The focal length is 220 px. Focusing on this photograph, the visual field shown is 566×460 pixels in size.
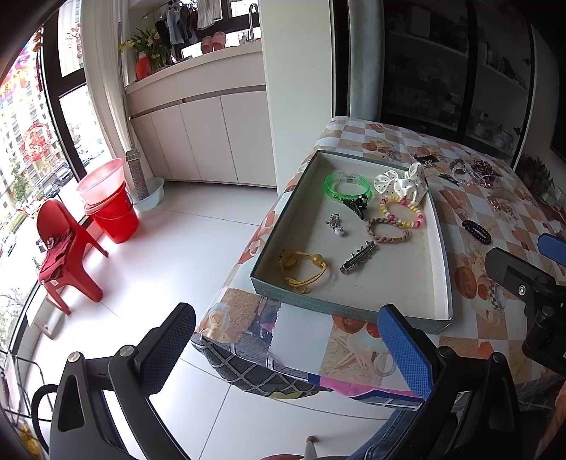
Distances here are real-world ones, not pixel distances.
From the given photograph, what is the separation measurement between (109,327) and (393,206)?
1216 mm

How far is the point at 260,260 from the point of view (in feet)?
0.734

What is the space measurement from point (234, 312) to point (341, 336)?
0.115m

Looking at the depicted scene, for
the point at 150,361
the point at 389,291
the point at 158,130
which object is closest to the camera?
the point at 150,361

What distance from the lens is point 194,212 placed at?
126.0 cm

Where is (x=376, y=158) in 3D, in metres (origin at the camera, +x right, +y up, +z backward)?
(0.206, 0.189, -0.437)

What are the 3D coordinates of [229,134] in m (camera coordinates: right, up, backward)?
(-0.302, 0.572, -1.041)

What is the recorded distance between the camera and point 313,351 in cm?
19.0

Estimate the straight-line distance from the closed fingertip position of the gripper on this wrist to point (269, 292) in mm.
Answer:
91

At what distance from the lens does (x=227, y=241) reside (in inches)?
42.78

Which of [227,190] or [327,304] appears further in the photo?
[227,190]

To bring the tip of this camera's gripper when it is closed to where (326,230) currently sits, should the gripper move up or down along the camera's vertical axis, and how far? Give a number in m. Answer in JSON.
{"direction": "up", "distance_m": 0.050}

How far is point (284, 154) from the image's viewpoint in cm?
91.3

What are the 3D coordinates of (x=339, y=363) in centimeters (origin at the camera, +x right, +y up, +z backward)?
(5.1, -11.5, -18.0)

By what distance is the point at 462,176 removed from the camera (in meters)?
0.395

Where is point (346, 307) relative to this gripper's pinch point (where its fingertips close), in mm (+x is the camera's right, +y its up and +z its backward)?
(55, -23, -53)

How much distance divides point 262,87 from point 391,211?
2.821ft

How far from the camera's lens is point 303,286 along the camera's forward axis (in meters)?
0.232

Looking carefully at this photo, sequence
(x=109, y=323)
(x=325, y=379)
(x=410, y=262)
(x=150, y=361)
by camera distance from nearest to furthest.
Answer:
(x=150, y=361)
(x=325, y=379)
(x=410, y=262)
(x=109, y=323)

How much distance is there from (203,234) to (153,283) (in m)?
0.386

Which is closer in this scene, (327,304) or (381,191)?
(327,304)

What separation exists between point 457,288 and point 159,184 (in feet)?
5.682

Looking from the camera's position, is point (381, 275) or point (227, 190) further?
point (227, 190)

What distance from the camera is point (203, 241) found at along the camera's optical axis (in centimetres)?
109.9

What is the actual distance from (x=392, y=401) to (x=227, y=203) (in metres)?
1.272

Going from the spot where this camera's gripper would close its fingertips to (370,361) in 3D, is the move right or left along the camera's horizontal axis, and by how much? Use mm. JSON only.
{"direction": "right", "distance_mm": 82}

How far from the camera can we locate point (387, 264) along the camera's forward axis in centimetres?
24.6
